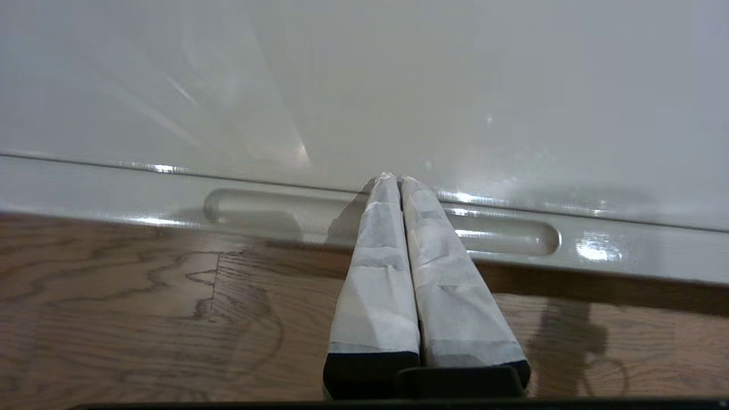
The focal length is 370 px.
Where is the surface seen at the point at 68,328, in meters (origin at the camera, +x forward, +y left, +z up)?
(0.552, 0.449, -0.176)

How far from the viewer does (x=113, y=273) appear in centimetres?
55.1

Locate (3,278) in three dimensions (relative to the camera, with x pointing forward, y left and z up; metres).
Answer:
(0.553, 0.547, -0.100)

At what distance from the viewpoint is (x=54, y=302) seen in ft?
1.808

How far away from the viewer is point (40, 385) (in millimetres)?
541

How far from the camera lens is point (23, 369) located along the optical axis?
0.542m

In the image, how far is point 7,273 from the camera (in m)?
0.551

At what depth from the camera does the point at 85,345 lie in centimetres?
54.7

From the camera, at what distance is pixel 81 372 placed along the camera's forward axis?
0.548 m

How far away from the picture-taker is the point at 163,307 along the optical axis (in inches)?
21.25

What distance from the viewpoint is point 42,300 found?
21.71 inches
